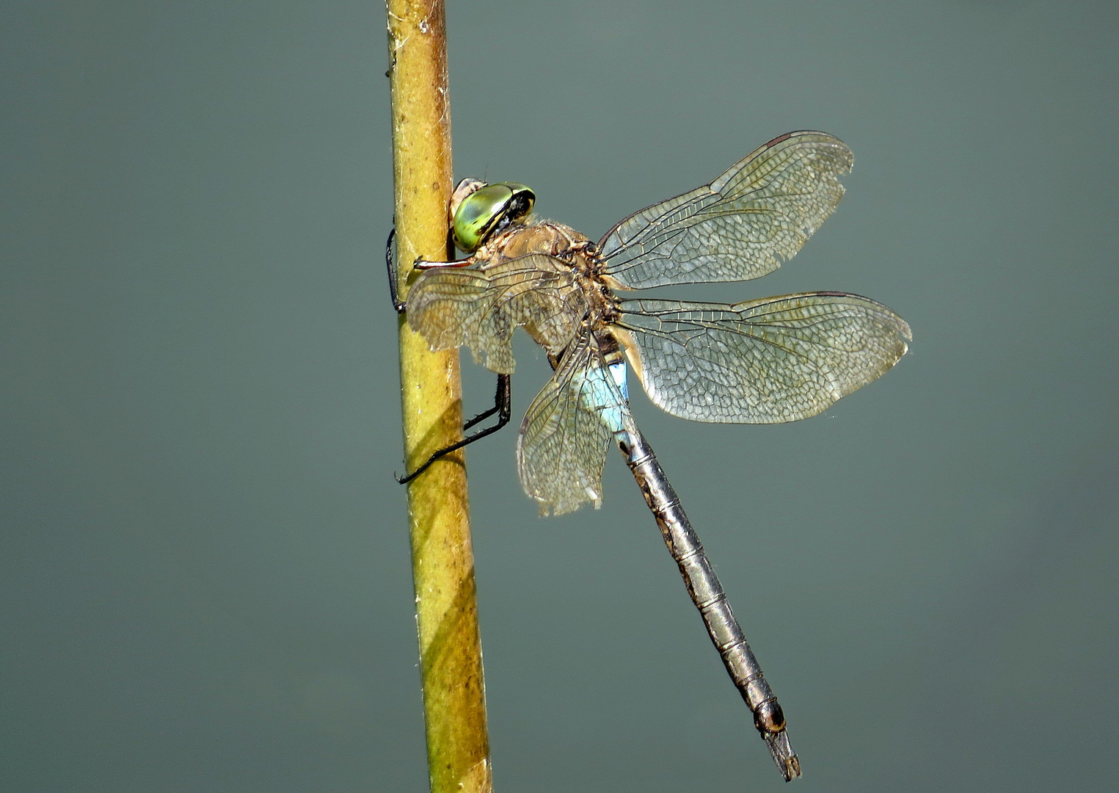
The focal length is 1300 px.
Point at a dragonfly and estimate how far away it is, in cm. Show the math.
Location: (659, 342)
Edge pixels: (462, 180), (798, 758)
Size in the image = sqrt((798 - 462)^2 + (758 - 180)^2) = 669 px
Actual size: about 6.8 cm
Distance = focal length * actual size / size in the image = 1300 * 6.8 / 669 = 13.2 cm
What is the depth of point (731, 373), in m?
0.135
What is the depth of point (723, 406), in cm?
13.4
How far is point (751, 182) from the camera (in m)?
0.134
